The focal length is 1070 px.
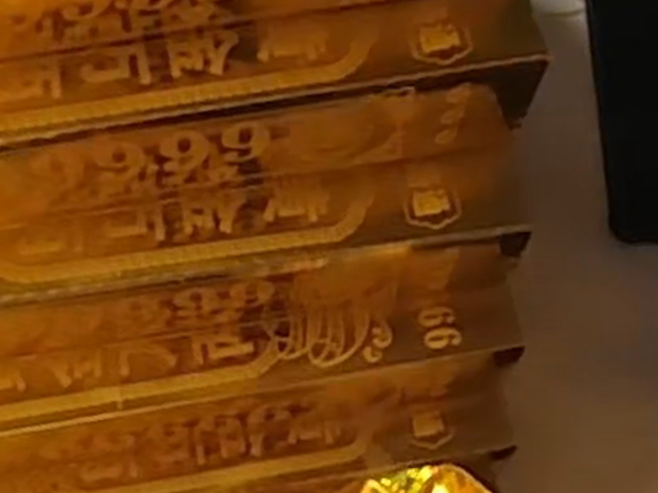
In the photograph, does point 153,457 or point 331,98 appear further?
point 153,457

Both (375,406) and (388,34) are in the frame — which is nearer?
(388,34)

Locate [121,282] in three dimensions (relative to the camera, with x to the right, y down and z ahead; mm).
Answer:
(-58, 10, 298)

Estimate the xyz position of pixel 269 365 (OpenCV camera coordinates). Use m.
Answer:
(-0.019, 0.037, 0.340)

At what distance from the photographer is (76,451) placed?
1.170 ft

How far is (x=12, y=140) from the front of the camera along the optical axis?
26.9 cm

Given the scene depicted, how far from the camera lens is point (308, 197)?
316mm

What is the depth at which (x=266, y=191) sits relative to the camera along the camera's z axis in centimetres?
31.5

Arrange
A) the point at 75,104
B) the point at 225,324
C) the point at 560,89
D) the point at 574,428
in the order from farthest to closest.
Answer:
the point at 560,89, the point at 574,428, the point at 225,324, the point at 75,104

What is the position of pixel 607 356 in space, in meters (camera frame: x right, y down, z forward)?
(0.127, 0.050, 0.500)

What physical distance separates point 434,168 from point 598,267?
21.8 cm

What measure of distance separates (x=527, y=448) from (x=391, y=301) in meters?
0.17

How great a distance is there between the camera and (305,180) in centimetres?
31.9

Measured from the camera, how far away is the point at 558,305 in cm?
51.4

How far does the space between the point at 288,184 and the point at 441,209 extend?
4.5 cm

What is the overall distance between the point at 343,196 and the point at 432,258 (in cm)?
4.6

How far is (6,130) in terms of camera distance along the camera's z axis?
26.9 centimetres

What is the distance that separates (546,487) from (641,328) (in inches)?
3.46

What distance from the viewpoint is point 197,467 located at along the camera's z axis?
370 millimetres

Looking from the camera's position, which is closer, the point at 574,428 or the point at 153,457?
the point at 153,457

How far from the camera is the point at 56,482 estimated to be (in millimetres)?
360

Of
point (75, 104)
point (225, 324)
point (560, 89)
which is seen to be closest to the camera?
point (75, 104)

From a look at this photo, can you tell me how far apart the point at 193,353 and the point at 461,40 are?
0.423 ft
